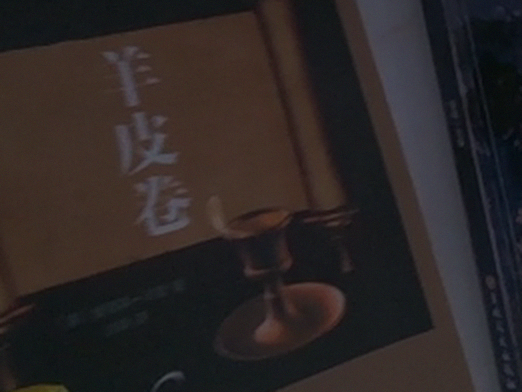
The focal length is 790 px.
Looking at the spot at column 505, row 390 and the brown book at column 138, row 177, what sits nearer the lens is the brown book at column 138, row 177.
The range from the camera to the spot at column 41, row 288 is 192 millimetres.
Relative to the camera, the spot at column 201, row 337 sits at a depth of 206 millimetres.
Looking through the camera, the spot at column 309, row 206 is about 221 millimetres away.
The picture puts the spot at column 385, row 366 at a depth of 224 millimetres.
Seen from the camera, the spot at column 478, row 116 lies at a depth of 255 millimetres.
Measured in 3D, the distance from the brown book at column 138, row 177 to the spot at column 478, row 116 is 117 millimetres.
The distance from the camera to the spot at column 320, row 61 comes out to 227 millimetres.
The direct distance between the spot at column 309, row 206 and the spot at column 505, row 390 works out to 99 millimetres.
